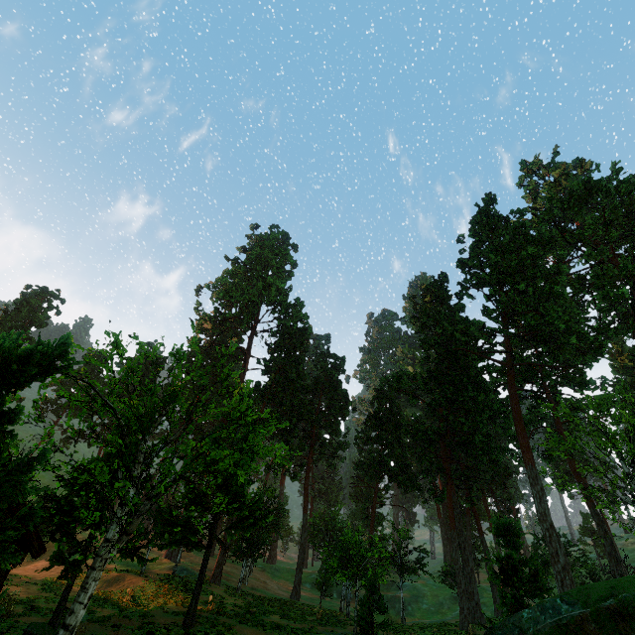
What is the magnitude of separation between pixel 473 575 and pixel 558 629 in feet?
66.9

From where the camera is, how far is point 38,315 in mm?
50938

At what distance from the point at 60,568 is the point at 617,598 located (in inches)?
1626

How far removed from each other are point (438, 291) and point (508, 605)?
36.2m

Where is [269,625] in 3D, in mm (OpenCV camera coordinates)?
(-2709, 17344, 17875)

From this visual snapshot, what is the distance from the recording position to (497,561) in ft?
46.8

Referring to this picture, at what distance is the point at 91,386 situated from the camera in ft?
28.6

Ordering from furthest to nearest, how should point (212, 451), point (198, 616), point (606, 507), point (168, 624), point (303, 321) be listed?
1. point (303, 321)
2. point (606, 507)
3. point (198, 616)
4. point (168, 624)
5. point (212, 451)

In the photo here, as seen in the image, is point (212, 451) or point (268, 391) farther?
point (268, 391)

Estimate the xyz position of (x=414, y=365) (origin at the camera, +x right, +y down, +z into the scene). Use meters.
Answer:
(22.03, 10.96, 72.31)

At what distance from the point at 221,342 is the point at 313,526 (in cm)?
3388

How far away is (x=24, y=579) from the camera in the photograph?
2411 cm

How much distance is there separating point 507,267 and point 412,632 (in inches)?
1278

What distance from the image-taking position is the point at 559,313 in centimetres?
2936

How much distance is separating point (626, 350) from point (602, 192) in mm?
36420

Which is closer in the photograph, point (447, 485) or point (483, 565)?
point (447, 485)

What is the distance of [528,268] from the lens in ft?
105

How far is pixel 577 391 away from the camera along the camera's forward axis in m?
36.1

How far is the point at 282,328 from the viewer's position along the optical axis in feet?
174

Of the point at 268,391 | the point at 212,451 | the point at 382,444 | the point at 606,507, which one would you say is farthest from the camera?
the point at 268,391

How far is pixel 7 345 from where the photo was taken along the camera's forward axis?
3.71m

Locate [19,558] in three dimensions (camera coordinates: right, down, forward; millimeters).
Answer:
(-3586, 2894, 3818)

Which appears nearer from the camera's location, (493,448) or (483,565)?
(493,448)
